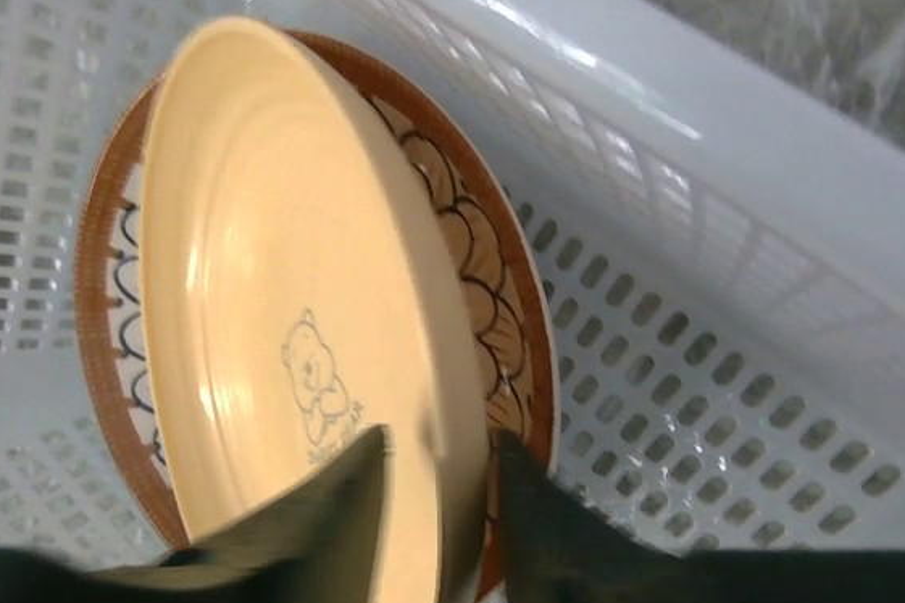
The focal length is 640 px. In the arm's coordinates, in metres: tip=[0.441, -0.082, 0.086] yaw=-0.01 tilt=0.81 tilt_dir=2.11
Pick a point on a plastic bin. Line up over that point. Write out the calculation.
Plastic bin: at (723, 337)
Spot straight below the gripper: (512, 403)
Offset right in the image ≈ 0.053 m
Offset up in the image ≈ 0.021 m
Image right, in the arm's axes = (cos(yaw), sin(yaw)) = (cos(-0.01), sin(-0.01)) = (1.000, -0.010)
Image up, in the arm's axes = (-sin(yaw), cos(yaw)) = (0.010, 1.000)
Move = offset right · image right + offset up · image up = 0.053 · (1.000, -0.010) + 0.021 · (0.010, 1.000) = (0.053, 0.020) m
New position = tip + move = (0.441, -0.082) + (0.053, 0.020) = (0.494, -0.062) m
Distance to move = √(0.053² + 0.020²) = 0.057 m
Lined up to begin with (within 0.02 m)? 0.057 ≥ 0.02, so no
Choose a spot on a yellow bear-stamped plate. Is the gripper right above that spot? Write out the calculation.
Yellow bear-stamped plate: at (307, 320)
Spot straight below the gripper: (512, 403)
Offset right in the image ≈ -0.067 m
Offset up in the image ≈ 0.021 m
Image right, in the arm's axes = (cos(yaw), sin(yaw)) = (cos(-0.01), sin(-0.01)) = (1.000, -0.010)
Image up, in the arm's axes = (-sin(yaw), cos(yaw)) = (0.010, 1.000)
Move = offset right · image right + offset up · image up = -0.067 · (1.000, -0.010) + 0.021 · (0.010, 1.000) = (-0.067, 0.022) m
New position = tip + move = (0.441, -0.082) + (-0.067, 0.022) = (0.374, -0.060) m
Distance to move = √((-0.067)² + 0.022²) = 0.071 m
Lined up (within 0.02 m)? 0.071 ≥ 0.02, so no
